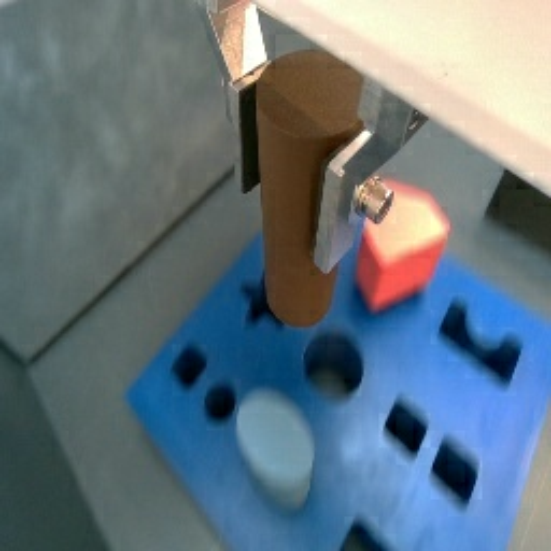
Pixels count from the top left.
(1) How far does the camera sit from the red-and-white pentagonal peg at column 403, row 248?
1) 222 mm
2) 640 mm
3) 449 mm
4) 315 mm
Solution: 1) 222 mm
(2) How far does the camera sit from the spot at pixel column 168, row 61?
1) 373 mm
2) 190 mm
Solution: 1) 373 mm
(3) How far does the camera sit from the spot at pixel column 89, row 431?
1) 283 mm
2) 105 mm
3) 172 mm
4) 64 mm
Solution: 1) 283 mm
(4) How far does the camera sit from the spot at pixel column 300, row 341?
1) 122 mm
2) 253 mm
3) 59 mm
4) 29 mm
Solution: 2) 253 mm
(5) How far does the camera sit from the spot at pixel column 138, row 104?
1) 357 mm
2) 234 mm
Solution: 1) 357 mm
(6) How far does the camera sit from the spot at pixel column 205, row 468?
1) 465 mm
2) 216 mm
Solution: 2) 216 mm
(7) Can you tell how far the spot at pixel column 446, row 338 is from the camera?
1) 398 mm
2) 276 mm
3) 574 mm
Solution: 2) 276 mm
(8) Camera distance of the spot at pixel column 39, row 85?
1) 146 mm
2) 312 mm
Solution: 2) 312 mm
